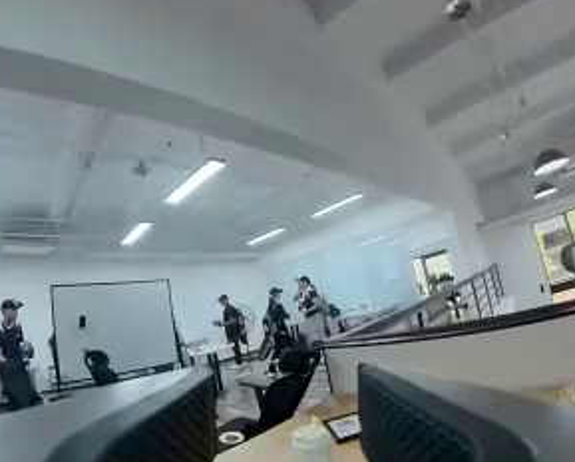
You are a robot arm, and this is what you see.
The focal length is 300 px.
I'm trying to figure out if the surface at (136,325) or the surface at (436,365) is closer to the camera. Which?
The surface at (436,365).
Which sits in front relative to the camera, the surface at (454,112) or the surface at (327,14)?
The surface at (327,14).
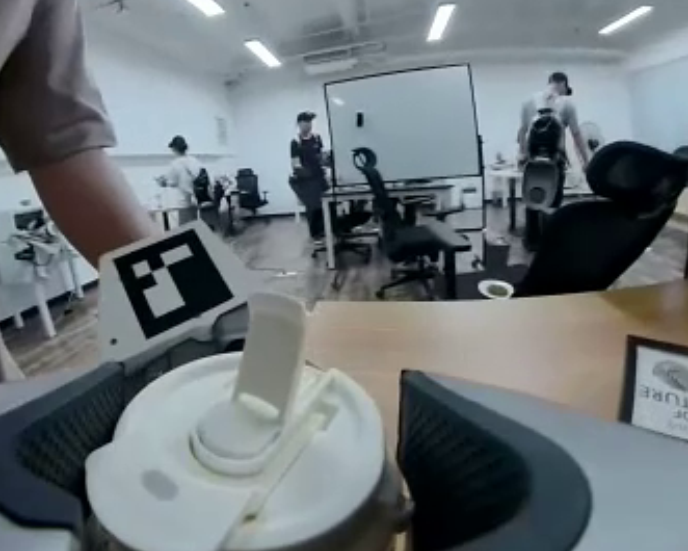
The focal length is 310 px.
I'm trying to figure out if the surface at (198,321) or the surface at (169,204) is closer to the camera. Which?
The surface at (198,321).
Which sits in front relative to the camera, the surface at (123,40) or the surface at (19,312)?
The surface at (19,312).
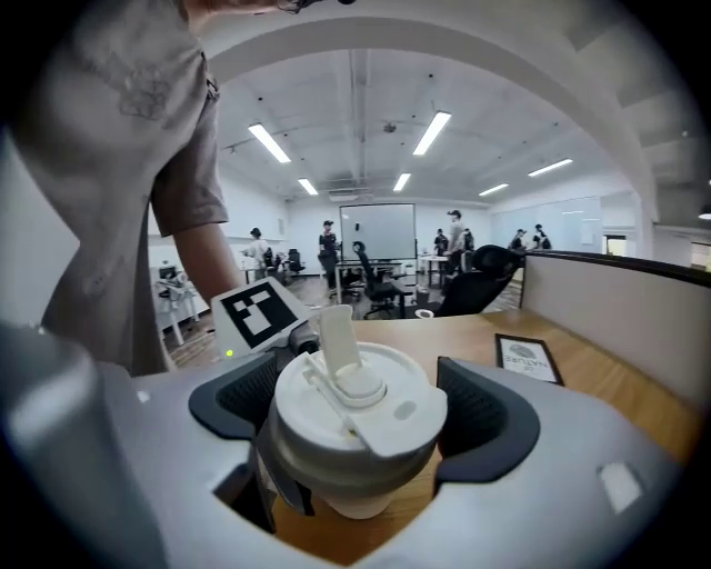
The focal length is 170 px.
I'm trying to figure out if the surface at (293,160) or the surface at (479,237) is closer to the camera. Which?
The surface at (293,160).
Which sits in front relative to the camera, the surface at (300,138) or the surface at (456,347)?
The surface at (456,347).
